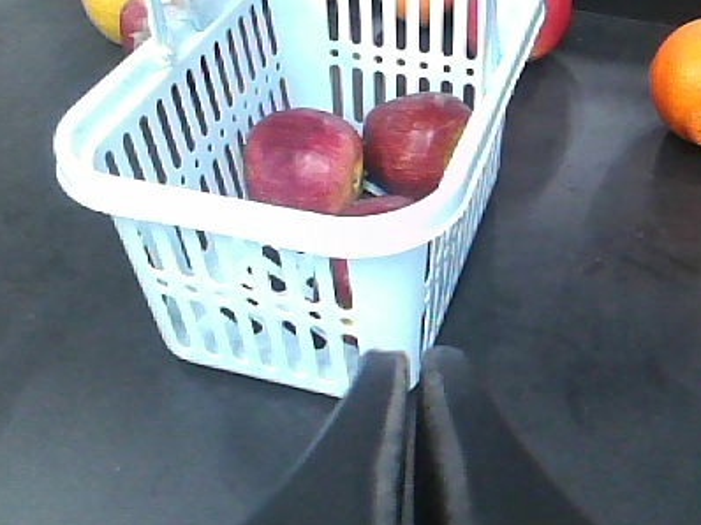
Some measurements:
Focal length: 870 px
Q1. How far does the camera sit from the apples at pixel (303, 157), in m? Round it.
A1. 0.53 meters.

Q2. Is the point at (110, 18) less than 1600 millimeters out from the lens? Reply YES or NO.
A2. YES.

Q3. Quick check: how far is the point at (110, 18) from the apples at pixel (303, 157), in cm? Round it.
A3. 32 centimeters.

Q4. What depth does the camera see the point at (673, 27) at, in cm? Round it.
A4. 75 centimeters.

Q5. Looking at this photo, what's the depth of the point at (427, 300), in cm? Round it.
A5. 44 centimeters.

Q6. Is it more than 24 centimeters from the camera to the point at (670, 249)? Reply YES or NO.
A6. YES.

